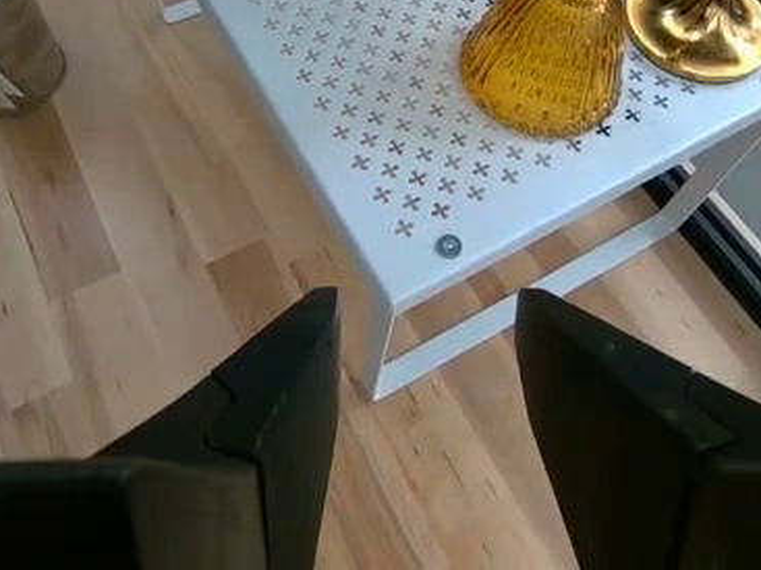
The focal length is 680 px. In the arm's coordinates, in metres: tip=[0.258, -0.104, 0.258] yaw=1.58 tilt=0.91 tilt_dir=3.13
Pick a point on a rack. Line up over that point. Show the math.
Rack: pixel (384, 96)
Going straight down, the gripper lands at: (386, 519)
Gap right in the picture ≈ -0.006 m
Gap up in the picture ≈ 0.141 m
Picture right, in the arm's axes = (cos(yaw), sin(yaw)) = (cos(1.58), sin(1.58)) = (-0.009, 1.000)
Picture up, in the arm's axes = (-sin(yaw), cos(yaw)) = (-1.000, -0.009)
Move = gap right × picture right + gap up × picture up = -0.006 × (-0.009, 1.000) + 0.141 × (-1.000, -0.009) = (-0.141, -0.007) m
Goal = tip + move = (0.258, -0.104) + (-0.141, -0.007) = (0.117, -0.111) m
Length of the move = √((-0.141)² + (-0.007)²) = 0.141 m
Lined up already (within 0.02 m)? 0.141 ≥ 0.02, so no
